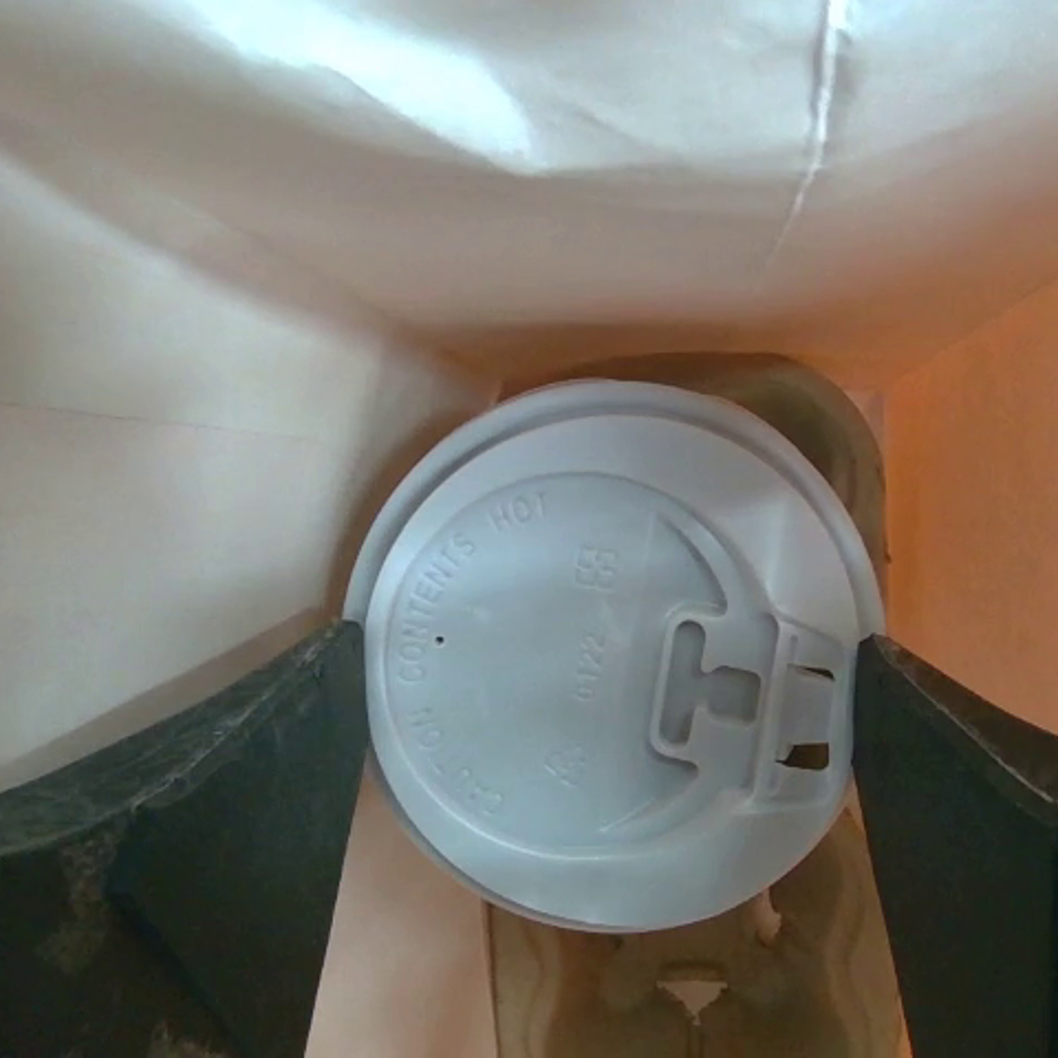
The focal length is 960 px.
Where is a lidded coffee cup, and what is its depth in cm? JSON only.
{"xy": [587, 640], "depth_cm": 14.5}
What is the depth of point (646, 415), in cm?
14.3
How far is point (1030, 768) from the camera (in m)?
0.091
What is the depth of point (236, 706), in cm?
10.8
